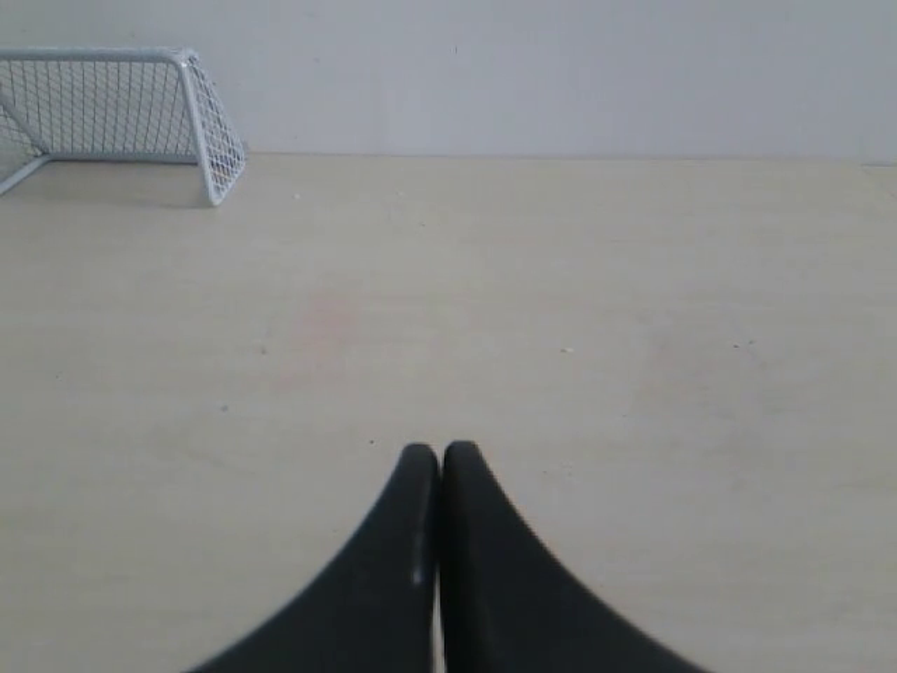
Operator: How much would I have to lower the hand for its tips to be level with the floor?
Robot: The tool tip's height over the floor is 7 inches.
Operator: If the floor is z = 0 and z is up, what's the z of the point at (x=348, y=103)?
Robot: Measured up from the floor, the point at (x=348, y=103) is at 2 inches.
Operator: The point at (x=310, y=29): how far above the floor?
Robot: Relative to the floor, the height of the point at (x=310, y=29) is 5 inches.
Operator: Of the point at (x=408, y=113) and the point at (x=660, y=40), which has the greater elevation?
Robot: The one that's higher is the point at (x=660, y=40).
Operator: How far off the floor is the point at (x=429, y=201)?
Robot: The point at (x=429, y=201) is 0 inches above the floor.
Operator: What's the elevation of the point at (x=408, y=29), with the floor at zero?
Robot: Relative to the floor, the height of the point at (x=408, y=29) is 5 inches.
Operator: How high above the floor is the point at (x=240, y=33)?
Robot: The point at (x=240, y=33) is 4 inches above the floor.
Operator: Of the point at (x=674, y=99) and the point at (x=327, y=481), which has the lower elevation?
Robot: The one that's lower is the point at (x=327, y=481).
